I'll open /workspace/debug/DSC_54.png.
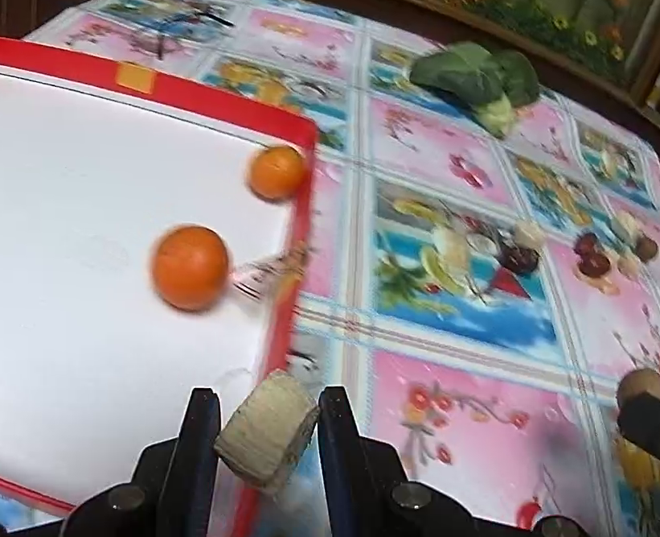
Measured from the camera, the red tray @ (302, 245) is 21 cm away.
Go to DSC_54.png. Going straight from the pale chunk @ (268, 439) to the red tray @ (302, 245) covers 12 cm.
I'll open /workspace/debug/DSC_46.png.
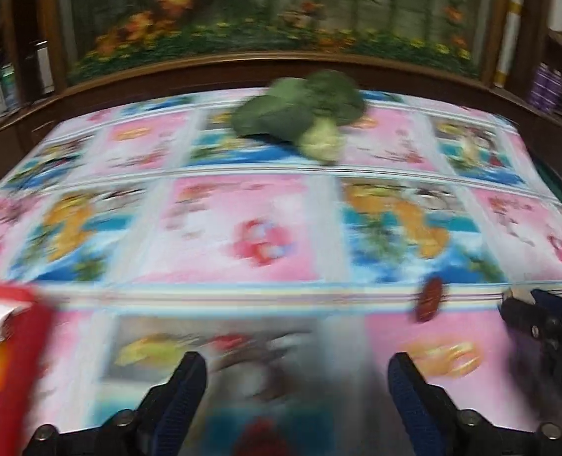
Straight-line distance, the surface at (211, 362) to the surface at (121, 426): 8 cm.
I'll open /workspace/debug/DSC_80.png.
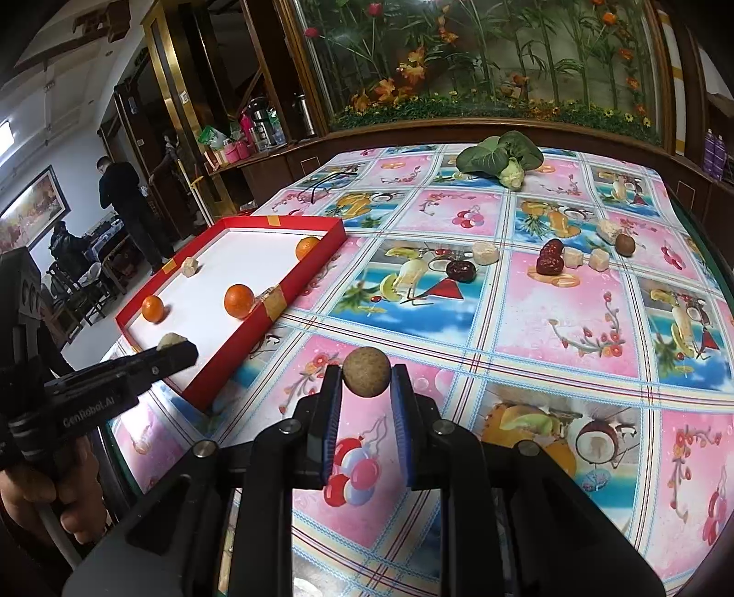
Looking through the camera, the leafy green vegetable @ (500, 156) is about 34 cm away.
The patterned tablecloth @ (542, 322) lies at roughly 18 cm from the camera.
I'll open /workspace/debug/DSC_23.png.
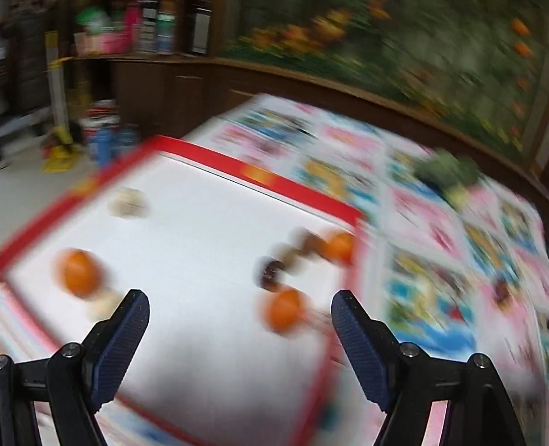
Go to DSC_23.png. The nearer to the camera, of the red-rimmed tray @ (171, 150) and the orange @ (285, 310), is the orange.
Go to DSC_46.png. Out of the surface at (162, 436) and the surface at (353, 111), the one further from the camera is the surface at (353, 111).
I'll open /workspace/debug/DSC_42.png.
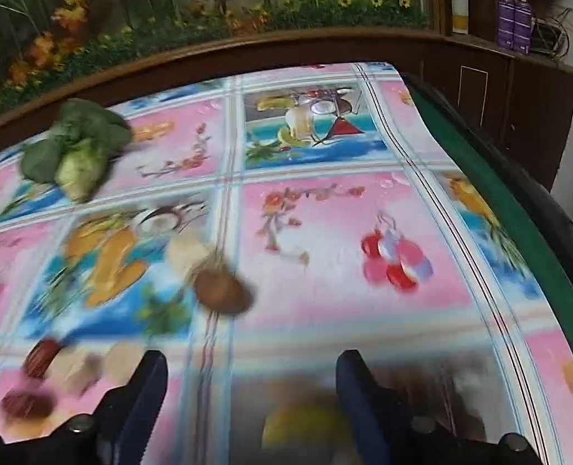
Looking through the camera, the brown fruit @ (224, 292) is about 15 cm away.
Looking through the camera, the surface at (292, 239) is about 20 cm away.
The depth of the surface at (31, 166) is 28 cm.
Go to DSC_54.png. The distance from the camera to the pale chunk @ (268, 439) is 10 cm.
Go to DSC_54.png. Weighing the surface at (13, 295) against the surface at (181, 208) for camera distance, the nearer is the surface at (13, 295).
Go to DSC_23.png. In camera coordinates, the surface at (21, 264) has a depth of 16 cm.
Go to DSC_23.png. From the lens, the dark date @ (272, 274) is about 22 cm away.
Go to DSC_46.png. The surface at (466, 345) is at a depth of 14 cm.
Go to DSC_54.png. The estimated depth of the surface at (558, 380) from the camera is 25 cm.
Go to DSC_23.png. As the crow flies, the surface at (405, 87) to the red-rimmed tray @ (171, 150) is 121 cm.
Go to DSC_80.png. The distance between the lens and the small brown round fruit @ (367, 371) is 11 cm.
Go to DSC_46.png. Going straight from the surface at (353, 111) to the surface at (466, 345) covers 25 cm.
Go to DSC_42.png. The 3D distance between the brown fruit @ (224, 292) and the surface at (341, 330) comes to 6 cm.
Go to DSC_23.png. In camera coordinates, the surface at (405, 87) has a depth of 110 cm.
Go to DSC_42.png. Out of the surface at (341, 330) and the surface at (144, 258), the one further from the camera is the surface at (144, 258).
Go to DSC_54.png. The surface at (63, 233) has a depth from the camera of 20 cm.
